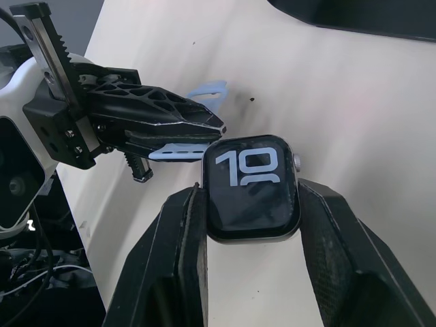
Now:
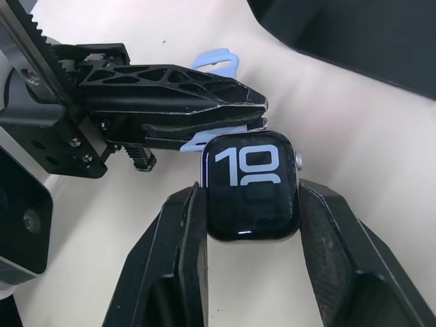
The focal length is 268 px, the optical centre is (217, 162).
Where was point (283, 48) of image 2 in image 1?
[302, 27]
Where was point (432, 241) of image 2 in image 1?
out of view
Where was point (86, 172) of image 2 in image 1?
moved
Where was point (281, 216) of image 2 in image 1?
moved
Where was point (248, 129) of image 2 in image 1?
moved
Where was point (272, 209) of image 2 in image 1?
moved
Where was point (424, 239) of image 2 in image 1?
out of view
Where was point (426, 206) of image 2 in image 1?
out of view
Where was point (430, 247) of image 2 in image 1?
out of view
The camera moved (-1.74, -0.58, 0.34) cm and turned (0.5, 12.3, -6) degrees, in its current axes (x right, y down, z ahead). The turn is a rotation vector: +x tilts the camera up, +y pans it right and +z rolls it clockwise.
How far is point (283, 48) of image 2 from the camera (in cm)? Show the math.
In image 1: (302, 27)
Lens distortion: small
Corrected for the turn = (302, 27) rotated by (-0.5, -12.3, 6) degrees = (254, 42)
Disparity in x = 254 − 283 = -29 px
Pixels from centre = 254 − 217 = 37 px
Depth = (focal length × move right − pixels from centre × move ahead) ÷ disparity = (268 × (-1.74) − 37 × 0.34) ÷ (-29) = (-466.32 − 12.58) ÷ (-29) = -478.9 ÷ (-29) = 16.5 cm
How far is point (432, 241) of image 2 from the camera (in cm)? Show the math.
In image 1: out of view, so can't triangulate
Estimated depth ≈ 10.4 cm
